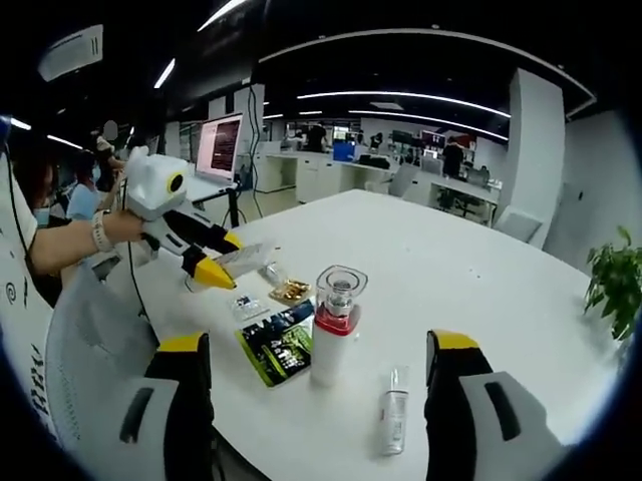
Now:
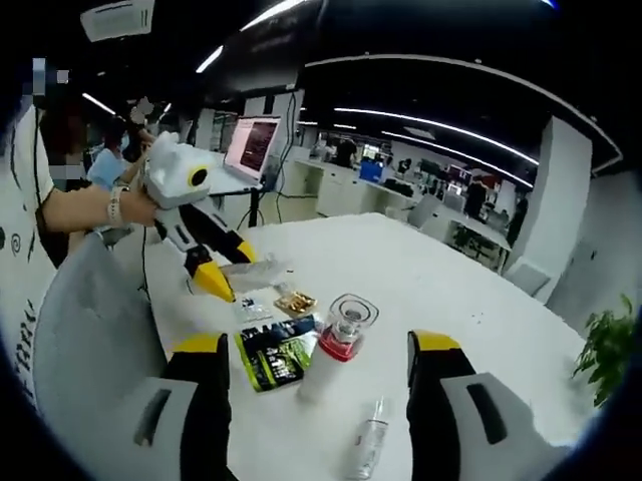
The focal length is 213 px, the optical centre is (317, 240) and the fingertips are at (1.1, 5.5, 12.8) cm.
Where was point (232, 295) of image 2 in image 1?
[232, 282]
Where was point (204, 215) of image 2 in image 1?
[187, 217]
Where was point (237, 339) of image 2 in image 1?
[239, 338]
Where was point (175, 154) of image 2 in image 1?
[149, 167]
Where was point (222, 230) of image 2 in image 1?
[206, 226]
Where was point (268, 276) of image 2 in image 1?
[258, 257]
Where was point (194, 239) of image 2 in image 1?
[185, 242]
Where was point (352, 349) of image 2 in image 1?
[350, 320]
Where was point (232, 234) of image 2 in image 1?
[216, 228]
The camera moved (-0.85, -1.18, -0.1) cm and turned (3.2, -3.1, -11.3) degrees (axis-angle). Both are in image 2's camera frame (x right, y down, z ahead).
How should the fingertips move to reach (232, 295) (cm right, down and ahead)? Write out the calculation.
Match in image 1: (232, 282)
Lens distortion: too large to triangulate
Depth ≈ 19.8 cm
Right of the camera ≈ -8.6 cm
Down from the camera ≈ 5.6 cm
From the fingertips = (right, down, depth) - fingertips = (-8.6, 5.6, 19.8) - (1.1, 5.5, 12.8) = (-9.7, 0.1, 7.0) cm
Between the fingers? no
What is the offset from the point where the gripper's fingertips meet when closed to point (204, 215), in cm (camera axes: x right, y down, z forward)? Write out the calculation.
Match in image 1: (187, 217)
Lens distortion: too large to triangulate
Depth ≈ 23.9 cm
Right of the camera ≈ -14.3 cm
Down from the camera ≈ -3.1 cm
From the fingertips = (right, down, depth) - fingertips = (-14.3, -3.1, 23.9) - (1.1, 5.5, 12.8) = (-15.4, -8.6, 11.1) cm
Between the fingers? no
